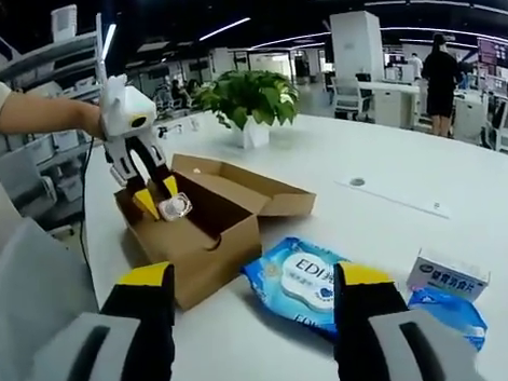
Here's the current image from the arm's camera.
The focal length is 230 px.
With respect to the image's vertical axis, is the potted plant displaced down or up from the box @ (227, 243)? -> Up.
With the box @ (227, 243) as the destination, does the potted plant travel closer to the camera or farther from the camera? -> Closer.
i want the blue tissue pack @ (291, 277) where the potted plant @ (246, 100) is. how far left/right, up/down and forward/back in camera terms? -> Left: 71 millimetres, up: 358 millimetres, forward: 495 millimetres.
